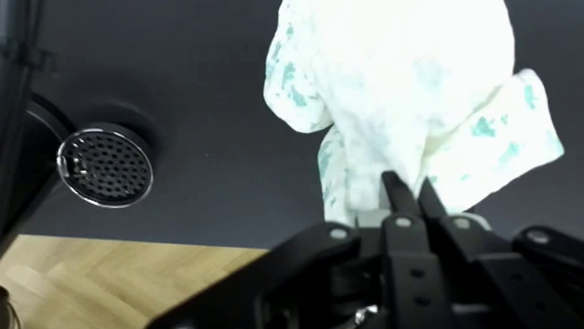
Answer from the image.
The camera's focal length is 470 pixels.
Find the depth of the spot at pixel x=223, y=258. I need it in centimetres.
157.7 cm

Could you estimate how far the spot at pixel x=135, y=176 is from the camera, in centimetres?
48.5 cm

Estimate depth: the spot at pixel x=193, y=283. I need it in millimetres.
1637 mm

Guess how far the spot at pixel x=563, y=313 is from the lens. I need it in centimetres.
8.4 cm

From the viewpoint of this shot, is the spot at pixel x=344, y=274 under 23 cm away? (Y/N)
Y

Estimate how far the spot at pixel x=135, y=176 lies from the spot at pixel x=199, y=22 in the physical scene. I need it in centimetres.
16.9 cm

